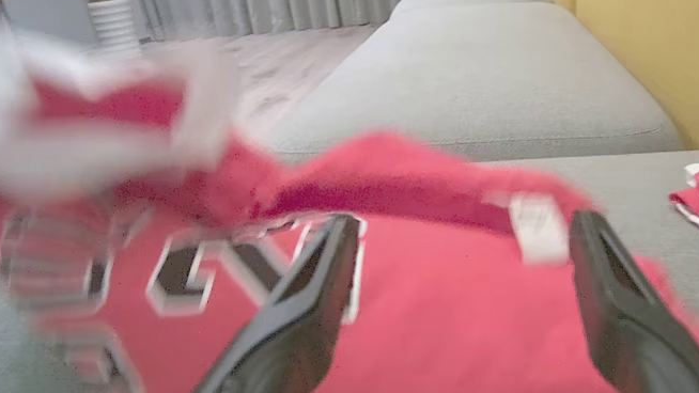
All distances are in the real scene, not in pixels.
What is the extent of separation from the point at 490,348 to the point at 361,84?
0.64 metres

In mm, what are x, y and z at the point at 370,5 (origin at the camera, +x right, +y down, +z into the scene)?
(146, -1313, 3635)

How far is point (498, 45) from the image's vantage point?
0.91 m

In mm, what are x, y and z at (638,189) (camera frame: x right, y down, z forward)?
(215, -5, 361)

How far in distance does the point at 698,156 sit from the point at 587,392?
0.34m

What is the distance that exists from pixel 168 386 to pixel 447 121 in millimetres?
492

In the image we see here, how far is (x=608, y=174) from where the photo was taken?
0.39 meters

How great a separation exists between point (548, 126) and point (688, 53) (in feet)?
0.81

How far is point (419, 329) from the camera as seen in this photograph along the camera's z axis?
0.720 ft

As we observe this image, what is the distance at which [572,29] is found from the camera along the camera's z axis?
1027mm

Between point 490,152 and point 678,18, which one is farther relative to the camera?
point 678,18

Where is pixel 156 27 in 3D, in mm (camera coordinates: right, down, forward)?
(-1344, -1209, 4040)

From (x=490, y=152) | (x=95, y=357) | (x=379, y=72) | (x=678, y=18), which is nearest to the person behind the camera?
(x=95, y=357)

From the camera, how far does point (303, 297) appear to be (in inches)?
3.51

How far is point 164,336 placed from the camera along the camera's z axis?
22.9 centimetres

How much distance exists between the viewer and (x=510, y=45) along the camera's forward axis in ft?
2.97

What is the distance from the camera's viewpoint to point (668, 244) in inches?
11.43

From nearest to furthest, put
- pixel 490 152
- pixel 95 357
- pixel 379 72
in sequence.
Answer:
pixel 95 357, pixel 490 152, pixel 379 72

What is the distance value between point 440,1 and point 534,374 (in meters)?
1.71

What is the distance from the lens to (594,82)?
68.1 cm

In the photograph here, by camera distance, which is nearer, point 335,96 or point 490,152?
point 490,152

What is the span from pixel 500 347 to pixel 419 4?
1.71 meters

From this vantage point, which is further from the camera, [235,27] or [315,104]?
[235,27]
